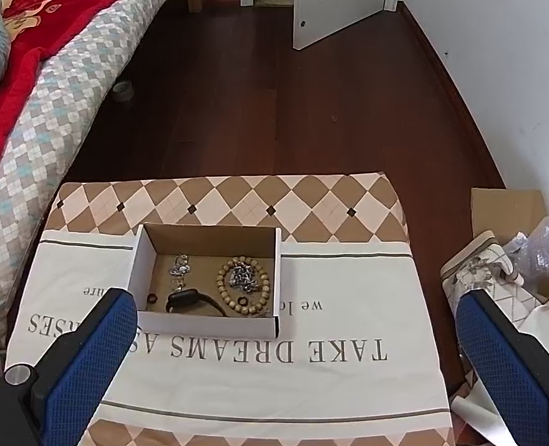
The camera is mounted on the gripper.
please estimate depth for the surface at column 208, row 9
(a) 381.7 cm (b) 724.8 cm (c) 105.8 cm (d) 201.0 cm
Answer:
d
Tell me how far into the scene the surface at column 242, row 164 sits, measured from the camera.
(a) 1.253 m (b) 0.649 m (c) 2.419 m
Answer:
a
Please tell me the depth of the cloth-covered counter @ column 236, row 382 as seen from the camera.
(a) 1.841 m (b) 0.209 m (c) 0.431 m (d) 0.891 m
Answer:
c
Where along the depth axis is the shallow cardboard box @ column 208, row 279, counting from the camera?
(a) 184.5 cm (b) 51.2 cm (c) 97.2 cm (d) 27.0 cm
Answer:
b
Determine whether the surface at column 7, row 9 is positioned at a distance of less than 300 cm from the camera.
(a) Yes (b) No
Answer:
a
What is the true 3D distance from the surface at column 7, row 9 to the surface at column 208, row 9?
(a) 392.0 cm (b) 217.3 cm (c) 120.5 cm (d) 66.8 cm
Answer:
c
